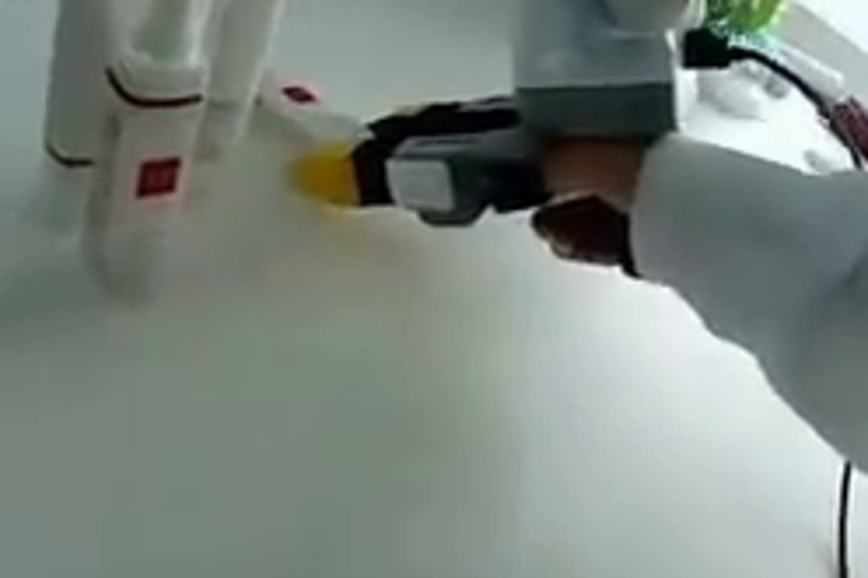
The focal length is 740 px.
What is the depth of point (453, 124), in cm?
34.7
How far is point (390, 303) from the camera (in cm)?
31.6
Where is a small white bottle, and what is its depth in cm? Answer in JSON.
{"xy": [159, 78], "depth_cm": 21.7}
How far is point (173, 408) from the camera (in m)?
0.238
